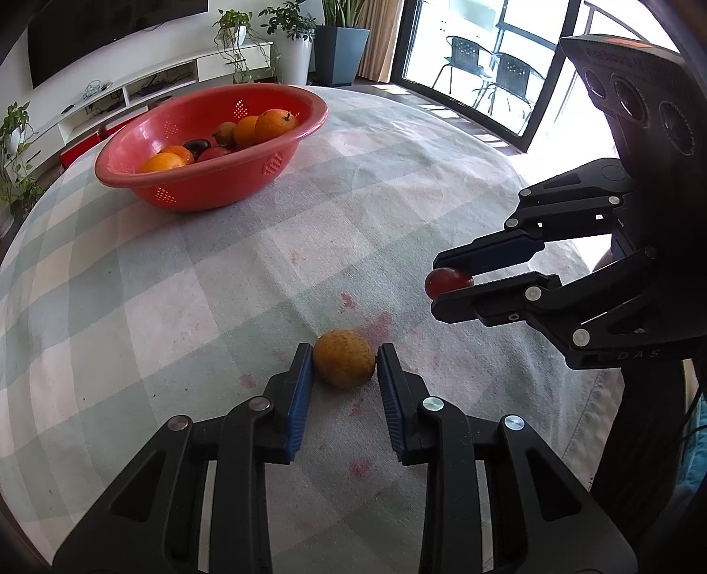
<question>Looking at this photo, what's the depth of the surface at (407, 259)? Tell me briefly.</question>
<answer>Somewhere near 6.9 inches.</answer>
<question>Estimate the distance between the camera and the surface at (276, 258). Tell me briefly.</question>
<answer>I'd estimate 6.4 inches.</answer>
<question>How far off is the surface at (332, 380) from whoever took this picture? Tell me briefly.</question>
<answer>I'd say 4.4 inches.</answer>
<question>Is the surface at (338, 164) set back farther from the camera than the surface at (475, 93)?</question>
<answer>no</answer>
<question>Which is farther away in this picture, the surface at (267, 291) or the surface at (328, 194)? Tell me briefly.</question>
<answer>My answer is the surface at (328, 194).</answer>
